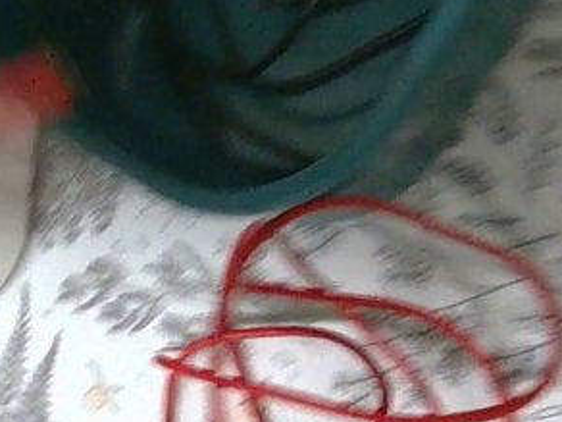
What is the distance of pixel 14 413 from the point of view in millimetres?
276

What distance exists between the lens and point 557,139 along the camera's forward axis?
214mm

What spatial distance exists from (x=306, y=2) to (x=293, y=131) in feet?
0.150

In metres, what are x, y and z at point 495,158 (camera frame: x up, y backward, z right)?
(0.015, -0.220, 0.061)

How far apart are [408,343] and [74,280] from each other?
130mm

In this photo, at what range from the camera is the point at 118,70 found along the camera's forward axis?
0.942 ft

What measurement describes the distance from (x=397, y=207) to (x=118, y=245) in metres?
0.105

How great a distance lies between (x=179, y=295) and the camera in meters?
0.256

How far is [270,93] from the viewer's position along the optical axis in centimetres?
25.6

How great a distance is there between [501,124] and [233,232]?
0.090 metres

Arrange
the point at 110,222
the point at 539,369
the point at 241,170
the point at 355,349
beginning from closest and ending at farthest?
the point at 539,369 → the point at 355,349 → the point at 241,170 → the point at 110,222

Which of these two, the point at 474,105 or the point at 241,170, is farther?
the point at 241,170

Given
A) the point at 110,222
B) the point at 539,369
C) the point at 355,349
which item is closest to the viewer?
the point at 539,369

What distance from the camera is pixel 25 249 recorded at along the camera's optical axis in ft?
0.962

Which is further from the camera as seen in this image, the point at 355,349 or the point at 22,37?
the point at 22,37

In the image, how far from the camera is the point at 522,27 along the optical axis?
0.741 ft

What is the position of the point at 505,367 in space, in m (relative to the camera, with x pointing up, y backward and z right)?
(-0.042, -0.206, 0.060)

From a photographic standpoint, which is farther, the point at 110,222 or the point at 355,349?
the point at 110,222

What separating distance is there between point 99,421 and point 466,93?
16.3cm

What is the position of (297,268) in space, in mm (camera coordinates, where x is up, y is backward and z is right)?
(-18, -240, 5)

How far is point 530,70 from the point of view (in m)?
0.222

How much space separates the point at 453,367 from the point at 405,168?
5.7 centimetres

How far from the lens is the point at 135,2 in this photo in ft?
0.946
